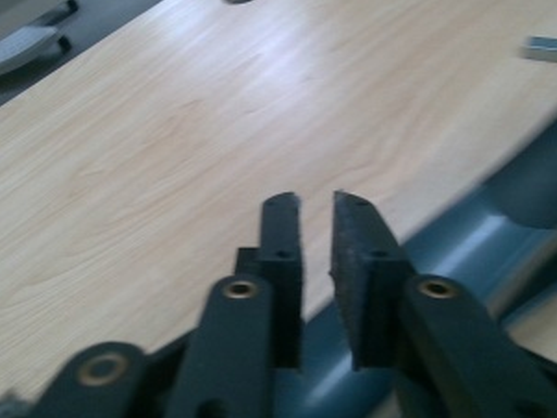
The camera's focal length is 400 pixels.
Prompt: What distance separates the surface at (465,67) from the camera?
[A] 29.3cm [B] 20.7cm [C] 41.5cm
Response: A

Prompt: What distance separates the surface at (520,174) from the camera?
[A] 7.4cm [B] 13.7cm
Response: B

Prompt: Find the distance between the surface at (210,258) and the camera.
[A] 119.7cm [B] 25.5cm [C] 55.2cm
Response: B

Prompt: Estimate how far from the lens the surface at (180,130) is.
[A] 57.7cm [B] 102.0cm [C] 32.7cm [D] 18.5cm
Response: C

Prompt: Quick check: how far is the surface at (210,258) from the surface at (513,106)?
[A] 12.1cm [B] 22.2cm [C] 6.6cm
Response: B

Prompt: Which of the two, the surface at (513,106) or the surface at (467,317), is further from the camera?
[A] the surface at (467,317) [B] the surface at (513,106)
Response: B

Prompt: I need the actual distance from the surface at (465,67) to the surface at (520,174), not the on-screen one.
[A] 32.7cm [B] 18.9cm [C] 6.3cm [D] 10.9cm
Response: B

